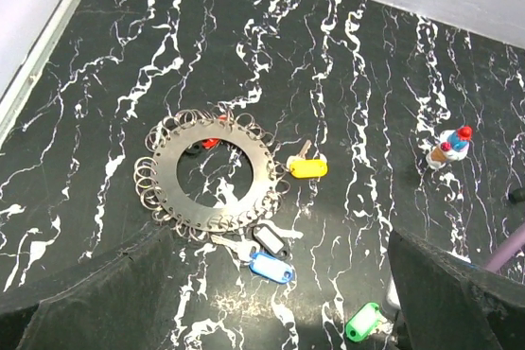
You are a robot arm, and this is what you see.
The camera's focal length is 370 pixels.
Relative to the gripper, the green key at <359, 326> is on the right.
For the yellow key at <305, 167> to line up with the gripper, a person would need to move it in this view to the left.
